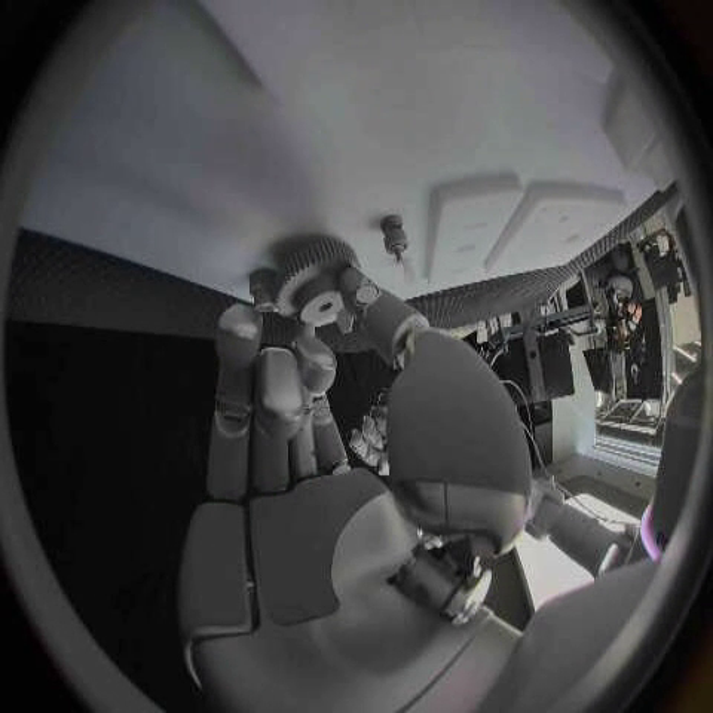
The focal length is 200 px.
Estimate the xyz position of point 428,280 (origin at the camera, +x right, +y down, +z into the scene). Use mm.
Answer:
(79, -62, 190)

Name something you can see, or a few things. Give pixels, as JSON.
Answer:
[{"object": "gear", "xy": [314, 277]}]

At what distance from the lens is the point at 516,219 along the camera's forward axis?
0.095 m

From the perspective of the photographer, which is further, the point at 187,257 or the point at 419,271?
the point at 419,271

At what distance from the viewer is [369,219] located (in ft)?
0.340

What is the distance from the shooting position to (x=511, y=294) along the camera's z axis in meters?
0.299

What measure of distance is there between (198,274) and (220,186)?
0.222ft

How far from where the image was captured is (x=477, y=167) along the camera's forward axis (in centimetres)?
6.7

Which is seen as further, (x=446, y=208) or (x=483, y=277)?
(x=483, y=277)

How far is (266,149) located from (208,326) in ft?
0.682

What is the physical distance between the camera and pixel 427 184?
8.1 centimetres

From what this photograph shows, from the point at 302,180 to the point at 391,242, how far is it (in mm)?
55

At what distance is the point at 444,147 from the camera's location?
0.060m

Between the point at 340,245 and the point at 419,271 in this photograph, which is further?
the point at 419,271

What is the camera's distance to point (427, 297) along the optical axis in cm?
26.9

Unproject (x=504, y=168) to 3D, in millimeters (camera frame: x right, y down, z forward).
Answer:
(76, -74, 65)

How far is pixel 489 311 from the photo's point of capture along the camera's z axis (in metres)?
0.409

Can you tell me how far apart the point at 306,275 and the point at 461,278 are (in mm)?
182
